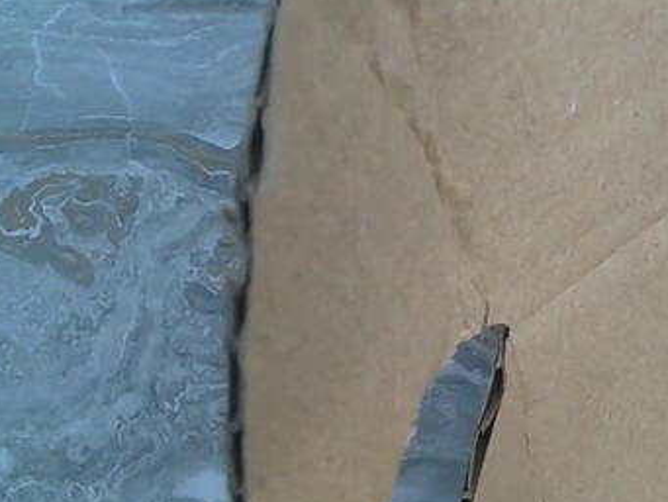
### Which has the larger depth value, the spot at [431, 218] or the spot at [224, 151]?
Farther: the spot at [224, 151]

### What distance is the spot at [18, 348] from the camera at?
The camera is 10.6 inches from the spot at [18, 348].

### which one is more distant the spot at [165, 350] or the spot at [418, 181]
The farther one is the spot at [165, 350].

